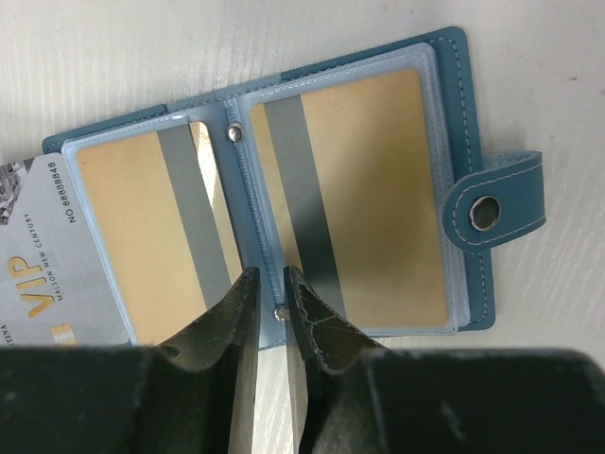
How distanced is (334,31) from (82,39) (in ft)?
0.306

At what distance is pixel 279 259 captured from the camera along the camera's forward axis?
0.500 ft

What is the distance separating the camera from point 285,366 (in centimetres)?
17.7

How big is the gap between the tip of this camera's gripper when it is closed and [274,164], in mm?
40

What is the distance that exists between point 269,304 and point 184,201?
50 millimetres

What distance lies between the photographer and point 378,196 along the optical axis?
14.0cm

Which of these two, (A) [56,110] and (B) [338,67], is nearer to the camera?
(B) [338,67]

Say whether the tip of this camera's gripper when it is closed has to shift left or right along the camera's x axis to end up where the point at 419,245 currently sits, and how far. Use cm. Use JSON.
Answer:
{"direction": "right", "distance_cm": 5.2}

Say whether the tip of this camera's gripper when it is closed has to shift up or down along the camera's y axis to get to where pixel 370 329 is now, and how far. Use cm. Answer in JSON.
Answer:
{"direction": "down", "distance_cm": 2.1}

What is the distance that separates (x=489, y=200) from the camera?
0.121 metres

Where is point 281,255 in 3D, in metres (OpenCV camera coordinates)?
(-0.008, 0.011, 0.152)

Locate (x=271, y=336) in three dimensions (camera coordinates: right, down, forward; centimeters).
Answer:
(-1.3, 4.4, 16.4)

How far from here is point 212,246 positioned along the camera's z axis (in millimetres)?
150

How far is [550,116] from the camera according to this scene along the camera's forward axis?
132 mm

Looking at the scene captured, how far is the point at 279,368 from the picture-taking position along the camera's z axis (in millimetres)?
177

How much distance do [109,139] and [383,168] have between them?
0.320 ft

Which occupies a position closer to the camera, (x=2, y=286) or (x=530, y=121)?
(x=530, y=121)

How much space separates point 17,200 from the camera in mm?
150

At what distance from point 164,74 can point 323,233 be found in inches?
3.22

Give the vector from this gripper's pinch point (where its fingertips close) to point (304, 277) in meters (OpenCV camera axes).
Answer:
(0.012, 0.000, -0.011)

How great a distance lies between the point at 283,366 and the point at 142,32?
5.64 inches

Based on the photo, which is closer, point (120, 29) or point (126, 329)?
point (120, 29)

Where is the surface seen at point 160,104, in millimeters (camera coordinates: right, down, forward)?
(-53, -45, 147)

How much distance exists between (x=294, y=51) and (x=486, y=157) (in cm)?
7.2

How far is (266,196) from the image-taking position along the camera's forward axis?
0.146 m
